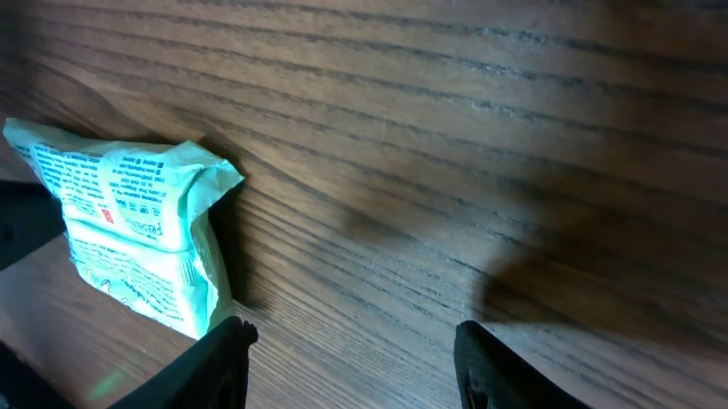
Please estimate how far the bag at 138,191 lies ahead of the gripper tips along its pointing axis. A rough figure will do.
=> About 3 cm, forward only.
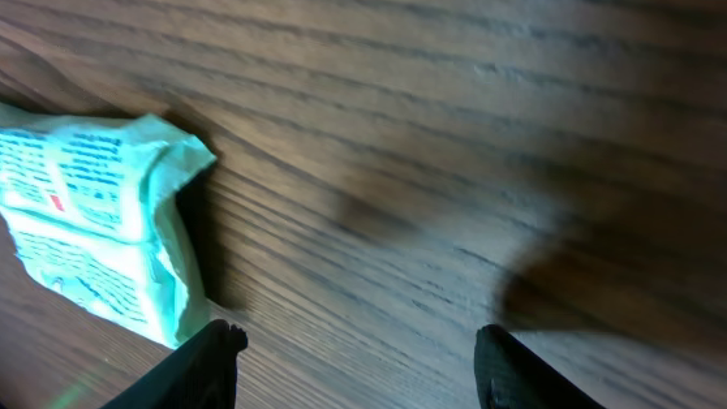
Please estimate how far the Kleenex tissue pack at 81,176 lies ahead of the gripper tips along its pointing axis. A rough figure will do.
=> About 3 cm, forward only.
